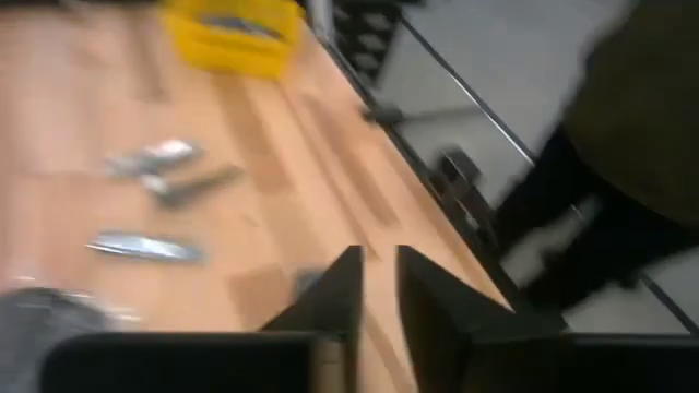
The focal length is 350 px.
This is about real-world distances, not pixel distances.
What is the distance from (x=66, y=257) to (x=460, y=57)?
2.54 m

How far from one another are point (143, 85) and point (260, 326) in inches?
11.94

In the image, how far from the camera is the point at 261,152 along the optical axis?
14.73 inches

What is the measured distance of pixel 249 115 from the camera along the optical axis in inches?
15.93

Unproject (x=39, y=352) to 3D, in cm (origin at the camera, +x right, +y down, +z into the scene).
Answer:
(-19.8, 9.6, 22.2)

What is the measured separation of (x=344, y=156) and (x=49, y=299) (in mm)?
283

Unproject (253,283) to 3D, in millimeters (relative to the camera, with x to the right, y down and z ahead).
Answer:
(-79, 67, 287)

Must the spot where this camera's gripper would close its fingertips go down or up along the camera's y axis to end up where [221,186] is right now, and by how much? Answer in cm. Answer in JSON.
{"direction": "up", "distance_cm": 3.3}

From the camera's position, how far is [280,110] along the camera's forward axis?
42.1 cm

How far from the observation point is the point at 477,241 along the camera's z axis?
37.1 centimetres

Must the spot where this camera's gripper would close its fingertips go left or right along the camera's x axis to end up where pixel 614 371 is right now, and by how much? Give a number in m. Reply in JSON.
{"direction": "right", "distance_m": 0.017}

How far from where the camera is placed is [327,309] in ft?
0.21

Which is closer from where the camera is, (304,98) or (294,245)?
(294,245)

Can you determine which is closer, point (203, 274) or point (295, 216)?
point (203, 274)

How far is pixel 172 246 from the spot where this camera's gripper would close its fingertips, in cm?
23.2

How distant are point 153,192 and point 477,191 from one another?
31.0cm

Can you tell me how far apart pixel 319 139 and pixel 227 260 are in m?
0.18

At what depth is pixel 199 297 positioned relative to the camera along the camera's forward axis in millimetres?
269

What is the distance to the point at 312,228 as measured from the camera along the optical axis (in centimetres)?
33.3

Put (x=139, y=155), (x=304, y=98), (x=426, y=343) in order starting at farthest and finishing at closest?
(x=304, y=98) > (x=139, y=155) > (x=426, y=343)

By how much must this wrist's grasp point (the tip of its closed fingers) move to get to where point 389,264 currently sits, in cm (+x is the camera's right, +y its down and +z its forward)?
(2.5, 4.1, 22.0)

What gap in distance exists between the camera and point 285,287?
0.29 meters

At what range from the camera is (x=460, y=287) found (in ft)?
0.25

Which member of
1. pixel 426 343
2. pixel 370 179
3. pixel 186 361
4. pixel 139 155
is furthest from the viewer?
pixel 370 179

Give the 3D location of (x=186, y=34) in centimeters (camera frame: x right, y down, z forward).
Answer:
(-18.6, -18.7, 39.5)

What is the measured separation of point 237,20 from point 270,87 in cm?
9.6
